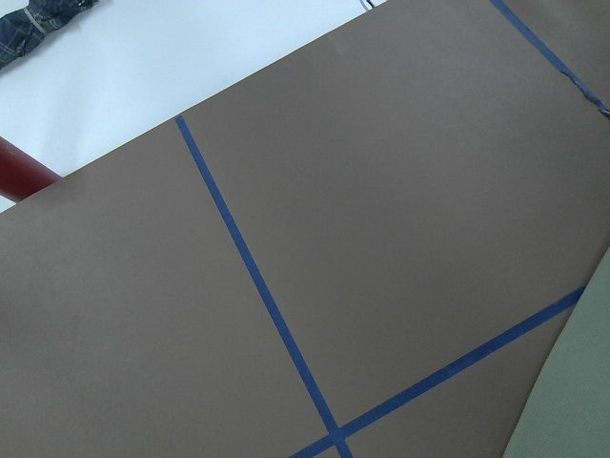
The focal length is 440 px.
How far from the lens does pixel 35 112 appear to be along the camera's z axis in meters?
0.712

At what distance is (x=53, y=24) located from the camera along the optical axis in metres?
0.761

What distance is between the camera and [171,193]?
508mm

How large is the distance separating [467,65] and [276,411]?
0.426 m

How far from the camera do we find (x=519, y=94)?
484mm

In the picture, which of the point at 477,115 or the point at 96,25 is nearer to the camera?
the point at 477,115

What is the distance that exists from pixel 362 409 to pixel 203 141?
1.119 ft

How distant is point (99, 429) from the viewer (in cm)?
43.3

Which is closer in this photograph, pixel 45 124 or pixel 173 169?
pixel 173 169

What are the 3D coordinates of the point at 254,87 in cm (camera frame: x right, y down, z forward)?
(-6.1, -17.5, 53.9)

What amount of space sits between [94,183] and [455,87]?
0.433 metres

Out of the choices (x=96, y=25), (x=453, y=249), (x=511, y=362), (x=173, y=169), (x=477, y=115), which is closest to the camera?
(x=511, y=362)

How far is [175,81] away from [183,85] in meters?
0.016

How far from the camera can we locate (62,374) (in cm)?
45.7

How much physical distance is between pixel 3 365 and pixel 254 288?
282 mm

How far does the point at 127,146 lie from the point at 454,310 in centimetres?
41.5

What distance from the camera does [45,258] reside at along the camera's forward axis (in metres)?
0.505

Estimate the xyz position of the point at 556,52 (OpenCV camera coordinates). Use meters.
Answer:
(0.281, -0.201, 0.494)

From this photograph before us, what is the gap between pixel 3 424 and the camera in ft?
1.473

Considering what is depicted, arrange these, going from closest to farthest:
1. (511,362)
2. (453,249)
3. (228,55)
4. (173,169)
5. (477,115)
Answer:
(511,362) → (453,249) → (477,115) → (173,169) → (228,55)

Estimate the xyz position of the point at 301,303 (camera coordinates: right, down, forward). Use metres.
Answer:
(-0.004, 0.072, 0.444)

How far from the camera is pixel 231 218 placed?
1.597ft

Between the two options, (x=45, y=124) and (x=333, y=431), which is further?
(x=45, y=124)
